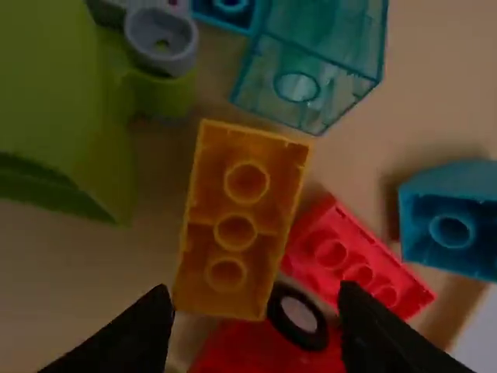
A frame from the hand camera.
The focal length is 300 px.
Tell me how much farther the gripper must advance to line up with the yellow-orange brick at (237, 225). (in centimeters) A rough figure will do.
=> 1 cm
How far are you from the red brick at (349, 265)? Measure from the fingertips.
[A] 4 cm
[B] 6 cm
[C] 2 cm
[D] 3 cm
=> [A]
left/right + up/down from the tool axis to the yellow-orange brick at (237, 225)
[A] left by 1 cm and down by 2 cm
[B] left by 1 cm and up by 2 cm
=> [B]
